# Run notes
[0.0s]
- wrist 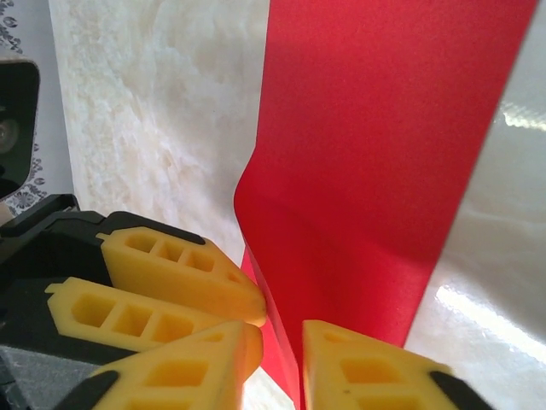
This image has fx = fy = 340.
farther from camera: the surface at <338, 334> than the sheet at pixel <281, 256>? no
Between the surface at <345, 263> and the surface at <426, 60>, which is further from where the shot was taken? The surface at <345, 263> lies farther out.
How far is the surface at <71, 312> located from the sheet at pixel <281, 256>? roughly 0.081 m
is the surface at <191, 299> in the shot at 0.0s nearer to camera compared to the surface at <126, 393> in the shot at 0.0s no
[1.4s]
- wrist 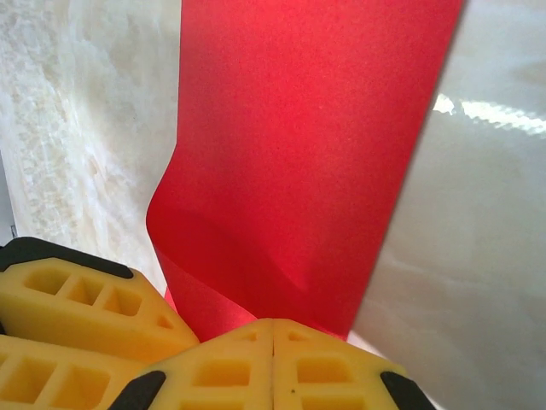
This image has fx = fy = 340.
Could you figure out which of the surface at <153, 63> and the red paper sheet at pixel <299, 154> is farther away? The surface at <153, 63> is deeper.
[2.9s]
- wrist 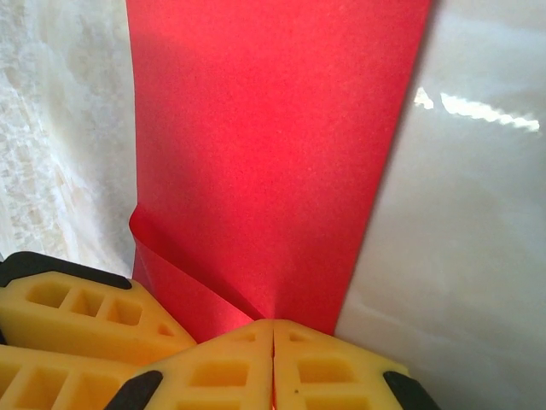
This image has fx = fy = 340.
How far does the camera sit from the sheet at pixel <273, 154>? Estimated at 0.079 m.
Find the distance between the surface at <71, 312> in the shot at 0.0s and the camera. Its depth is about 0.094 m.
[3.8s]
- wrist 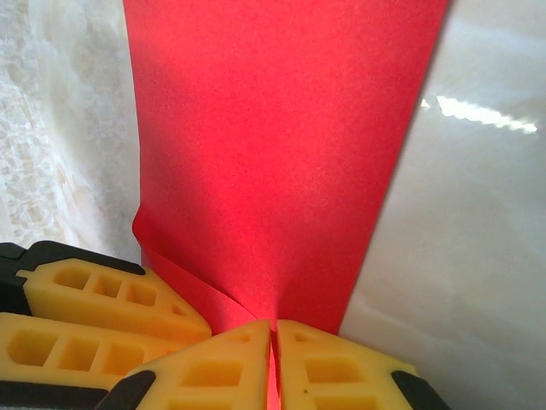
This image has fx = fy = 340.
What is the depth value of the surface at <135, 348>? Its depth is about 0.099 m.
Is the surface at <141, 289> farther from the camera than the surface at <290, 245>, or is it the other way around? The surface at <141, 289> sits farther back.
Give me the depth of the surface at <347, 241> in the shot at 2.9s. Maybe 0.071 m.
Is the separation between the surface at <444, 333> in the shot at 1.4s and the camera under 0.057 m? no
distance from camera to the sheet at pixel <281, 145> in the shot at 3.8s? Around 0.078 m.
